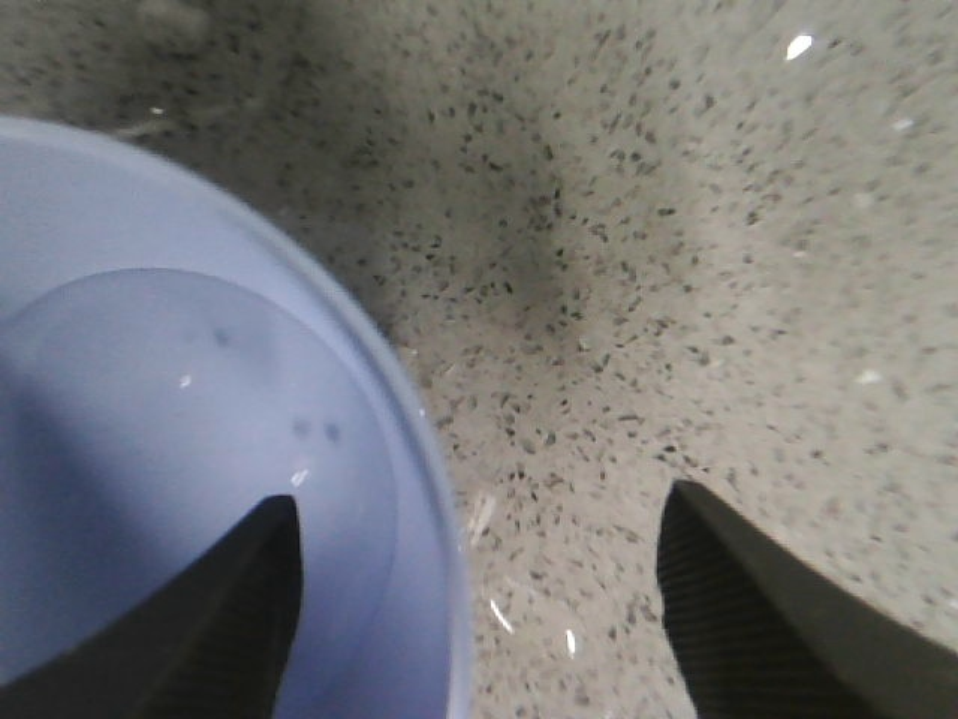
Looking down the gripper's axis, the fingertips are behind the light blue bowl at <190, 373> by 6 cm.
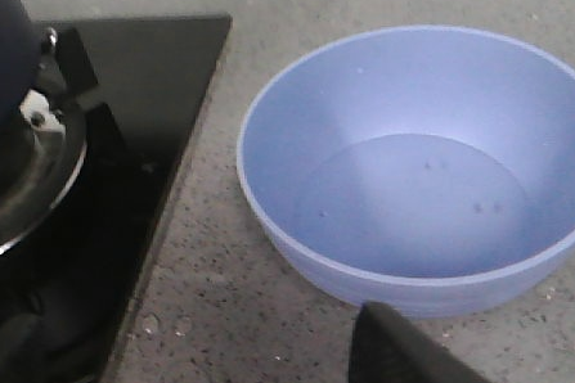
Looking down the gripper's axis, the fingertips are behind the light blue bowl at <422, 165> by 21 cm.
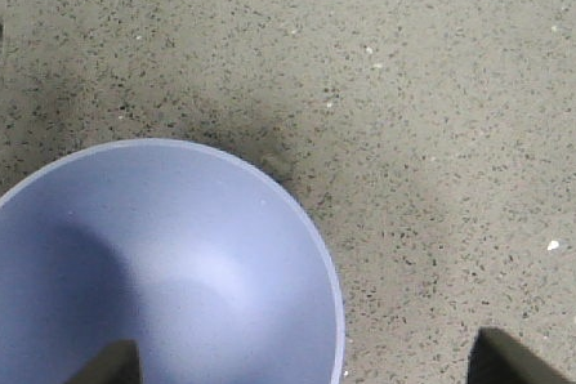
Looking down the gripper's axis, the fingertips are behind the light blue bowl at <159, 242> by 16 cm.
